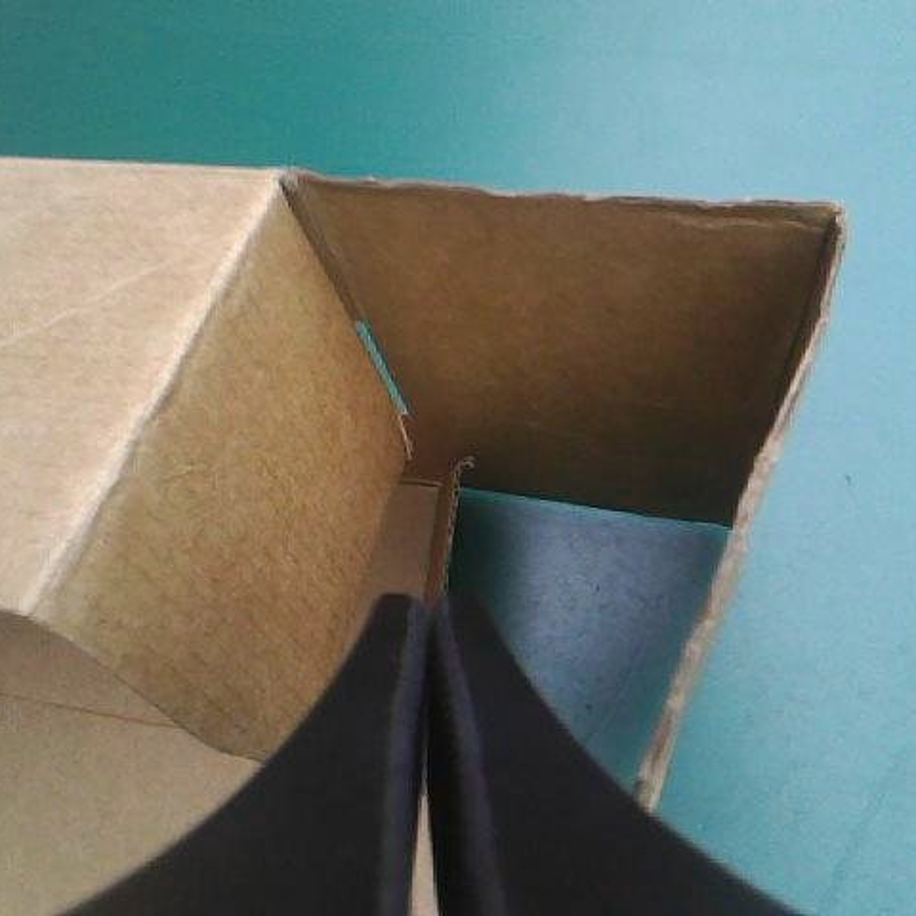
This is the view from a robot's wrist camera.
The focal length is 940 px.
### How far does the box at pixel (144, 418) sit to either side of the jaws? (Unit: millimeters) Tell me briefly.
Should be 46 mm left.

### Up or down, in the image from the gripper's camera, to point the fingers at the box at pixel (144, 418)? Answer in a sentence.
I'd say up.

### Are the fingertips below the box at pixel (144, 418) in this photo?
Yes.

